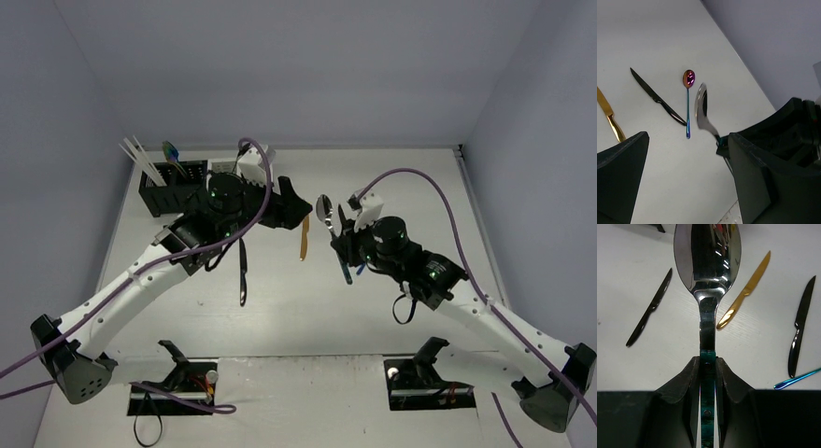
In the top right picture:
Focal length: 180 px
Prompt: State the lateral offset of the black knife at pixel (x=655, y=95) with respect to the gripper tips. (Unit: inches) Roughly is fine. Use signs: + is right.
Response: -4

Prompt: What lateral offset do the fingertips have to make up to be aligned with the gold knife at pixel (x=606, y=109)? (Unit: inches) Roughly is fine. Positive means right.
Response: -8

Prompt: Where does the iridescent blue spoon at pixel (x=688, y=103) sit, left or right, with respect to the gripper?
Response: left

